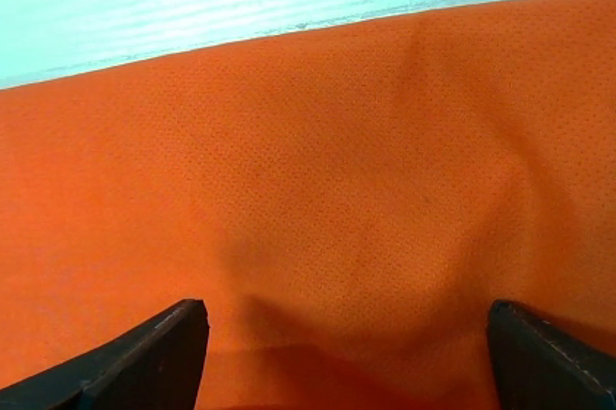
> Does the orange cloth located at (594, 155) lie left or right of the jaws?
Right.
